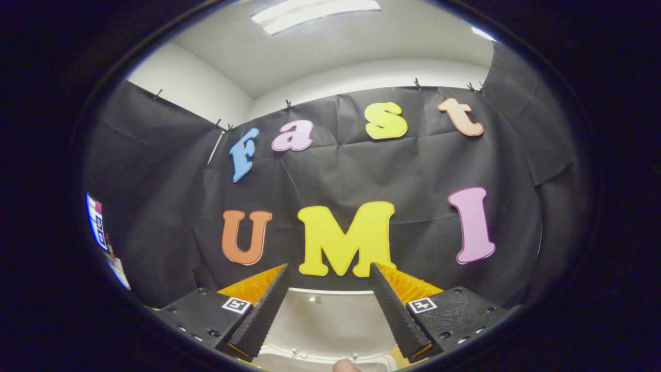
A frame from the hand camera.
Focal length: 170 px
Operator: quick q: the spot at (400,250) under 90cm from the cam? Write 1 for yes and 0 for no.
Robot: 1
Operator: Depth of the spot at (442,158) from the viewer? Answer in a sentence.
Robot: In this image, the depth of the spot at (442,158) is roughly 51.7cm.
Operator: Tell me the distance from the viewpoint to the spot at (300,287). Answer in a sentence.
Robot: Looking through the camera, the spot at (300,287) is about 51.8cm away.
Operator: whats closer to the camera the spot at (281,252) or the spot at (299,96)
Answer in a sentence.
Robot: Looking at the spot at (281,252) and the spot at (299,96), what sits nearer the lens is the spot at (281,252).
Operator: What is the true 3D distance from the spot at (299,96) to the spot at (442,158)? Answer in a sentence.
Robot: The straight-line distance between the spot at (299,96) and the spot at (442,158) is 154.3cm.
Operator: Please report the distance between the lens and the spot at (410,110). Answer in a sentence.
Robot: As far as I can tell, the spot at (410,110) is 62.7cm from the camera.
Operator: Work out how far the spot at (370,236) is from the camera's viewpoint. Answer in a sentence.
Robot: The scene depth at the spot at (370,236) is 51.8cm.
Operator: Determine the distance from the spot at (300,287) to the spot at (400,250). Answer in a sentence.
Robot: Measured in 3D, the distance from the spot at (300,287) to the spot at (400,250) is 39.7cm.
